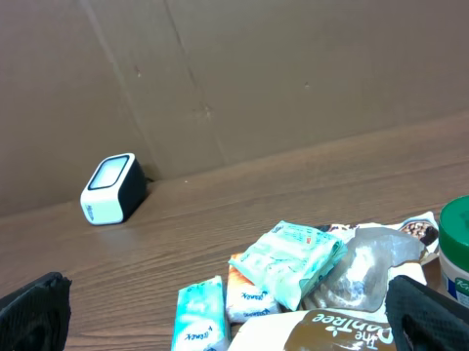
What's the spatial distance between the small teal pack near (202,327) and the white barcode scanner near (113,193)?
=> 341 millimetres.
So how far away from us is the small teal pack near (202,327) in this picture?
=> 285 millimetres.
Camera-to-brown-labelled packet near (328,331) range?
=> 198 millimetres.
is the white barcode scanner near (113,193) over 200 millimetres wide
True or false?
=> False.
What's the z-distance of the white barcode scanner near (113,193) from the camera?
=> 553 millimetres.
